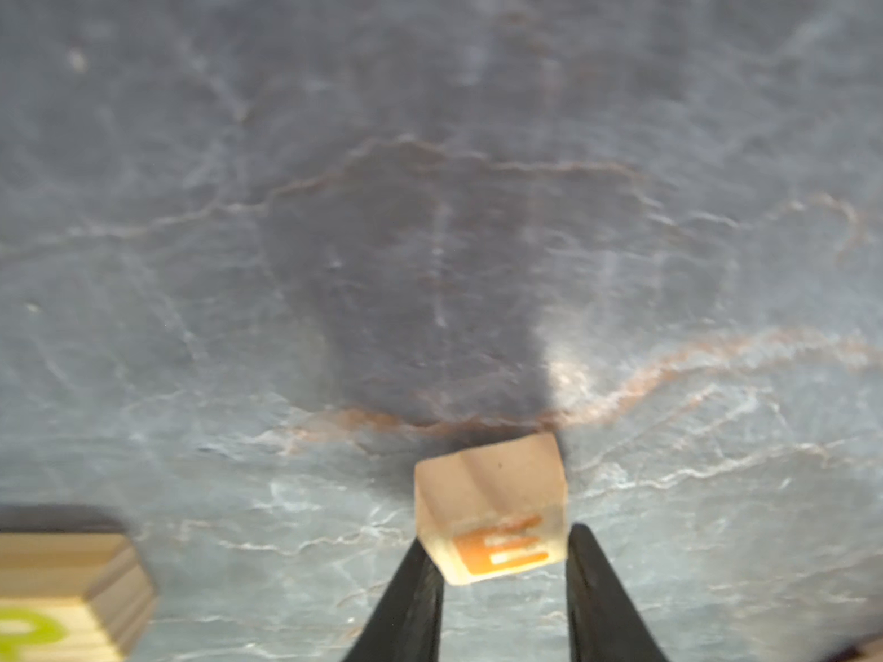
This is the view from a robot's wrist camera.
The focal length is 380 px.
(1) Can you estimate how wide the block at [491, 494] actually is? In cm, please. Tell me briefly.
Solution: The block at [491, 494] is approximately 3.2 cm in width.
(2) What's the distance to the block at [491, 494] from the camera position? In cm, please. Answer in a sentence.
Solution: The photo places the block at [491, 494] at a depth of 8.0 cm.
